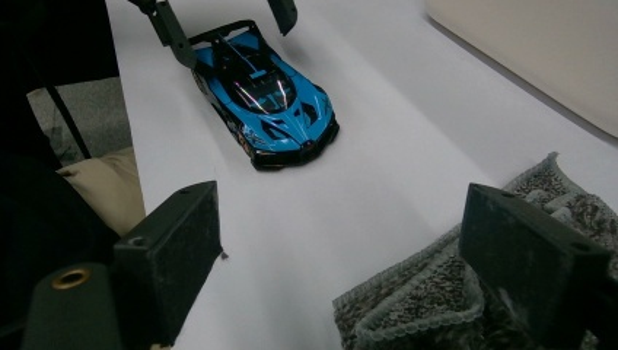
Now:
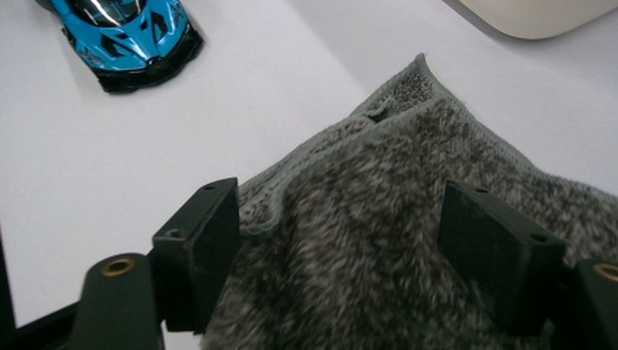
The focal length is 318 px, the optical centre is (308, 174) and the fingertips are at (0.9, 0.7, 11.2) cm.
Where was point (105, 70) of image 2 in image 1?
[265, 150]
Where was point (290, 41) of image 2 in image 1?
[415, 133]
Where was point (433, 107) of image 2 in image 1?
[575, 201]
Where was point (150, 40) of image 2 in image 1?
[303, 126]
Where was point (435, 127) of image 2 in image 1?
[580, 220]
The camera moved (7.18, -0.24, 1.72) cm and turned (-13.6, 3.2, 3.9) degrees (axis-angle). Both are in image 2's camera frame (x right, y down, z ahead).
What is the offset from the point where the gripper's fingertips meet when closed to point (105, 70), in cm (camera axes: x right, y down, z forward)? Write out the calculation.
Same point in image 1: (265, 150)
Lens distortion: small
Without the rotation = (265, 150) rotated by (13.6, -3.2, -3.9) degrees = (240, 74)
Disparity in x = 240 - 105 = 135 px
Pixels from centre = 240 - 308 = -68 px
Depth = (focal length × move right - pixels from centre × move ahead) / disparity = (318 × 7.18 - (-68) × 1.72) / 135 = (2283.24 - (-116.96)) / 135 = 2400.2 / 135 = 17.8 cm
Right of the camera ≈ -11.5 cm
Down from the camera ≈ -5.9 cm
Offset = (right, down, depth) - fingertips = (-11.5, -5.9, 17.8) - (0.9, 0.7, 11.2) = (-12.4, -6.6, 6.6) cm
Would closing now pinch that exact spot? no
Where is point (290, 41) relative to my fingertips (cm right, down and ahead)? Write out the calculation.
Same point in image 1: (415, 133)
Lens distortion: small
Without the rotation = (415, 133) rotated by (13.6, -3.2, -3.9) degrees = (396, 47)
Disparity in x = 396 - 290 = 106 px
Pixels from centre = 396 - 308 = 88 px
Depth = (focal length × move right - pixels from centre × move ahead) / disparity = (318 × 7.18 - 88 × 1.72) / 106 = (2283.24 - 151.36) / 106 = 2131.88 / 106 = 20.1 cm
Right of the camera = (x - centre x) × depth / focal length = (290 - 308) × 20.1 / 318 = -1.1 cm
Down from the camera = (y - centre y) × depth / focal length = (41 - 174) × 20.1 / 318 = -8.4 cm
Offset = (right, down, depth) - fingertips = (-1.1, -8.4, 20.1) - (0.9, 0.7, 11.2) = (-2.0, -9.1, 8.9) cm
Would closing now pinch that exact spot? no
